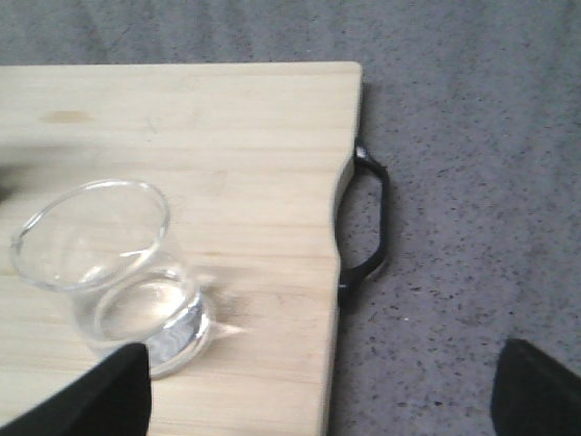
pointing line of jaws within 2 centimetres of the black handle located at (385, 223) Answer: No
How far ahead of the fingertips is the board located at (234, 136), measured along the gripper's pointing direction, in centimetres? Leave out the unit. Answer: 20.3
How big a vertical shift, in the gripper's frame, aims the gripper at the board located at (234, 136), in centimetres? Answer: up by 2.2
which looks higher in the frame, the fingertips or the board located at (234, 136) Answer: The board located at (234, 136)
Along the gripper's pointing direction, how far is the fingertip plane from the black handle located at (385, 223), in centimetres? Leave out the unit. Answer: 13.9
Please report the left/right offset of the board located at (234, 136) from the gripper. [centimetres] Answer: left by 5.4
